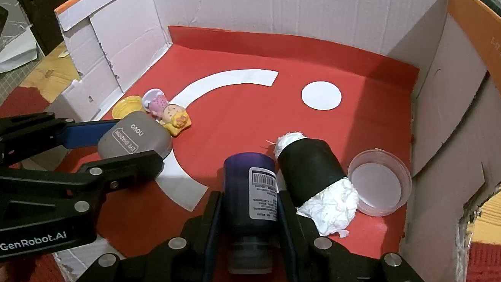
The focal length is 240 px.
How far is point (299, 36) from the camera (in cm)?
18.5
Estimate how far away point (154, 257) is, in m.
0.065
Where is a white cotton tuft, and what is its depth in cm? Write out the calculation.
Location: (288, 138)
Edges: (274, 151), (300, 132)
Span in the image = sqrt((300 - 274)^2 + (151 - 132)^2) = 32 px
Actual span ≈ 1.8 cm
Depth = focal length * actual span / span in the image = 240 * 1.8 / 32 = 13.5 cm
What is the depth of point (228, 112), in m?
0.179
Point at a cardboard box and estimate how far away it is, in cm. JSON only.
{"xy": [404, 16], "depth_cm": 12.9}
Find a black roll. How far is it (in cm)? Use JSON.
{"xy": [309, 166], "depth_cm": 11.4}
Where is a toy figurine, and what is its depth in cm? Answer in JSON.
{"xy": [176, 120], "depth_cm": 15.7}
